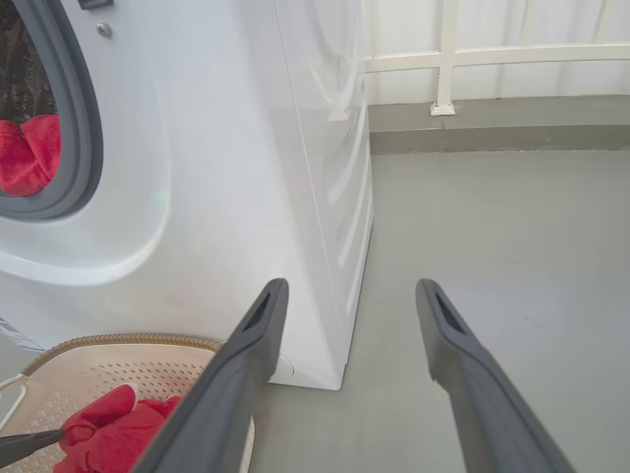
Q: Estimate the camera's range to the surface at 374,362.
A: about 47.8 cm
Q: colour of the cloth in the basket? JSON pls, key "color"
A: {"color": "red"}
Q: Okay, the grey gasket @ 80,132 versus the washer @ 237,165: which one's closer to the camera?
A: the washer
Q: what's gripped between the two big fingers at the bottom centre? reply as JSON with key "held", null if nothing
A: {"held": null}
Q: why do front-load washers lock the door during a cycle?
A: To stop water spilling out and keep people away from the spinning drum.
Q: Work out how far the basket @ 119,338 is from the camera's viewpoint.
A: about 40.0 cm
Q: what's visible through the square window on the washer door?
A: Window's round, not square; red cloth inside.
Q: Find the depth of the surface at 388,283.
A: about 60.1 cm
